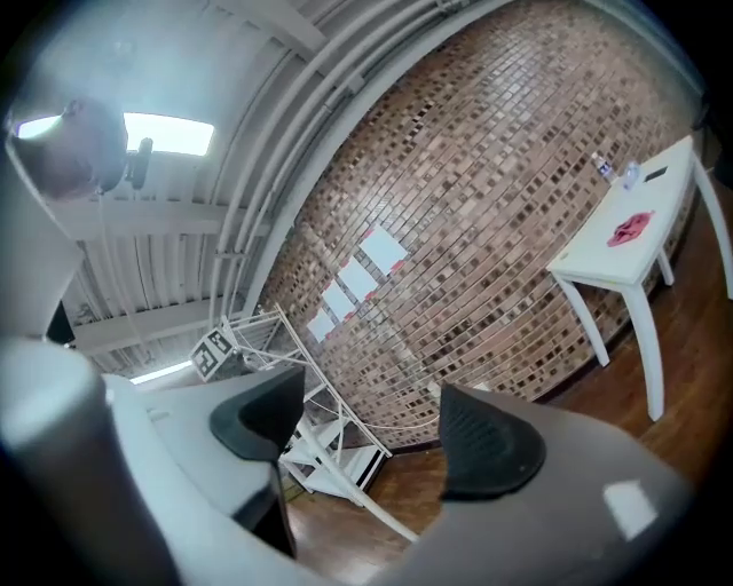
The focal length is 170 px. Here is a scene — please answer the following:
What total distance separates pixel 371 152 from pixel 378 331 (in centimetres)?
128.4

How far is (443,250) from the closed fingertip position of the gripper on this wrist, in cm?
97.0

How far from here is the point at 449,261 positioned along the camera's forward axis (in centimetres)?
92.3

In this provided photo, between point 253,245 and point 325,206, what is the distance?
1.20 meters

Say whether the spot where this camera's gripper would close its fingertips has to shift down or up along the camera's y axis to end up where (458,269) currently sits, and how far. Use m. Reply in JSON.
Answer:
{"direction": "up", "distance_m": 0.153}

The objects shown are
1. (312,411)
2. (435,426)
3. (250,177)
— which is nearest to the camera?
(435,426)

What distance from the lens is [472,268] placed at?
86.6 cm

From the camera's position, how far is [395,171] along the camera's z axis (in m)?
0.99

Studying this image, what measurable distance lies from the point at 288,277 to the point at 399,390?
56.70 inches

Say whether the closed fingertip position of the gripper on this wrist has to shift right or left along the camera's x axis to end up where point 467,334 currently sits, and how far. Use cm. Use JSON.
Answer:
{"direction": "right", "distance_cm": 59.2}

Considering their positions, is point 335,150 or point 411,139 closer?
point 411,139

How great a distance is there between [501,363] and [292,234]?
1920 mm

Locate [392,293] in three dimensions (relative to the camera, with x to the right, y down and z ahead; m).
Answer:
(0.158, 0.040, 1.123)

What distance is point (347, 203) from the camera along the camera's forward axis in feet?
3.93

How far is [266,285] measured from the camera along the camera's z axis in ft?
6.20

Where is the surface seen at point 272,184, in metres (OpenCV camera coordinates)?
(-0.836, -0.893, 1.262)

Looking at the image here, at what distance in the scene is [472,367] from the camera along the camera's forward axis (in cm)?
91.5

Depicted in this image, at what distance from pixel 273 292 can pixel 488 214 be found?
6.783 feet

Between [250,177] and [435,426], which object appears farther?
[250,177]

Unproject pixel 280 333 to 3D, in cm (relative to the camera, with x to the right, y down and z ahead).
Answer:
(-103.4, 54.4, 186.5)

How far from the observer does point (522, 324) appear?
0.75 m

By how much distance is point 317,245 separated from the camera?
139.0 centimetres

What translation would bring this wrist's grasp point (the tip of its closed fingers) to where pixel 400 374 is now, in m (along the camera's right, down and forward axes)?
(0.240, 0.584, 1.061)

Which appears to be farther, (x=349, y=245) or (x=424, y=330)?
(x=349, y=245)

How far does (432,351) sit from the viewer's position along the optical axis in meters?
1.03

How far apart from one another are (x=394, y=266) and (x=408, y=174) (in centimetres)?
59.3

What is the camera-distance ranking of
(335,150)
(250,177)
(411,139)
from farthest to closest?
1. (250,177)
2. (335,150)
3. (411,139)
